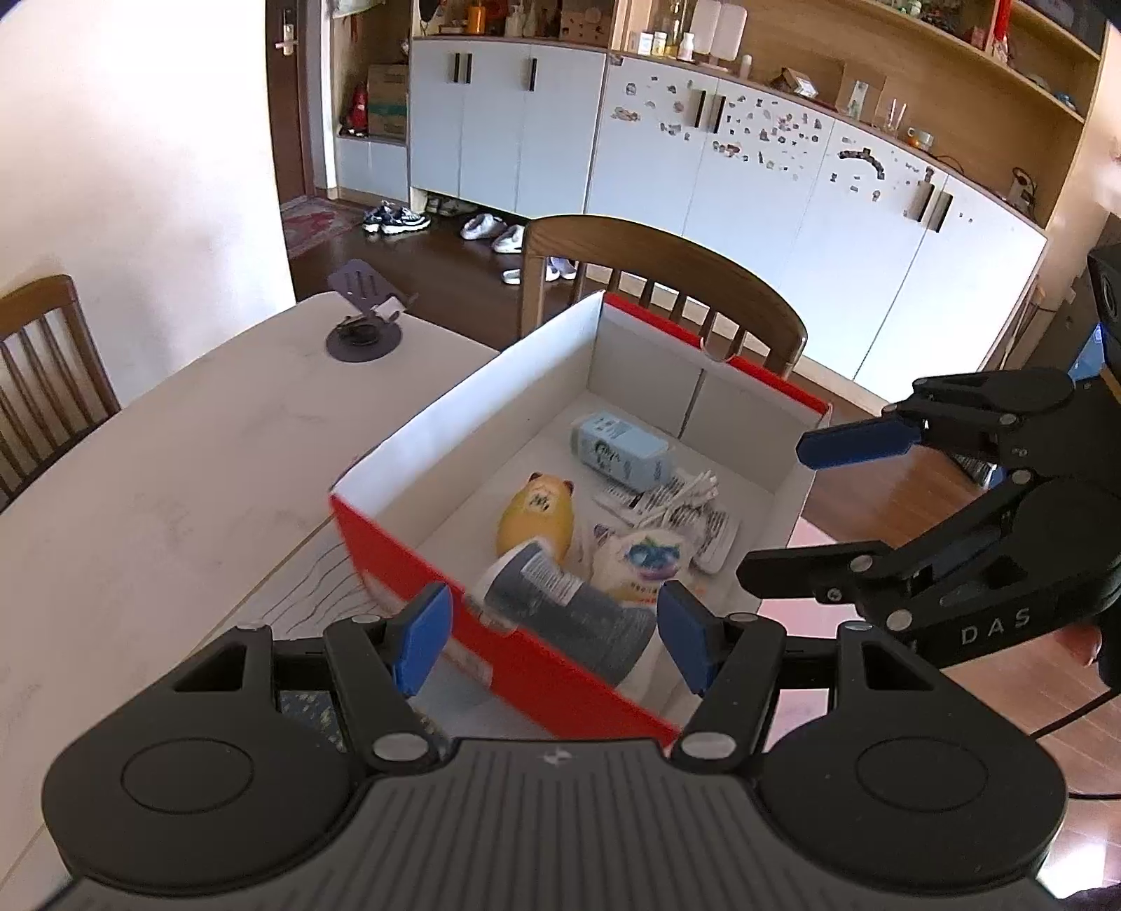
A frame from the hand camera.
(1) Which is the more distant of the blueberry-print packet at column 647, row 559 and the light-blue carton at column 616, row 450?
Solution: the light-blue carton
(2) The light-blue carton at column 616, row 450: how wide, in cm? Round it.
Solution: 5 centimetres
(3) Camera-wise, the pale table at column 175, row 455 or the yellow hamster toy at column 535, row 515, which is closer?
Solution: the yellow hamster toy
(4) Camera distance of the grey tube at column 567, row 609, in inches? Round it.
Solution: 10 inches
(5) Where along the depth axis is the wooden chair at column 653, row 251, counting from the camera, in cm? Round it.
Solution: 69 centimetres
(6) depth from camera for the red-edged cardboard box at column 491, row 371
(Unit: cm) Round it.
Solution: 33 centimetres
